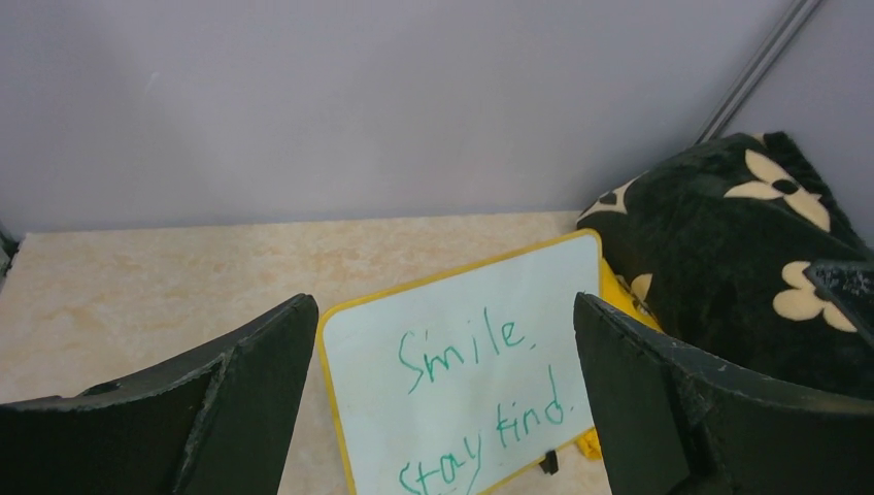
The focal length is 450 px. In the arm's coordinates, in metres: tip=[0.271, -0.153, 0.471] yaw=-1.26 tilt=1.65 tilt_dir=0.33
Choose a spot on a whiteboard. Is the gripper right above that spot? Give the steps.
Whiteboard: at (454, 371)
Going straight down, the gripper lands: below the picture
Error right in the picture ≈ 0.070 m
Error up in the picture ≈ 0.142 m
Picture right, in the arm's axes = (cos(yaw), sin(yaw)) = (cos(-1.26), sin(-1.26)) = (0.306, -0.952)
Picture up, in the arm's axes = (-sin(yaw), cos(yaw)) = (0.952, 0.306)
Move = error right × picture right + error up × picture up = 0.070 × (0.306, -0.952) + 0.142 × (0.952, 0.306) = (0.157, -0.023) m
Goal = tip + move = (0.271, -0.153) + (0.157, -0.023) = (0.428, -0.176) m
Distance to move = √(0.157² + (-0.023)²) = 0.159 m
Lined up (within 0.02 m)? 0.159 ≥ 0.02, so no
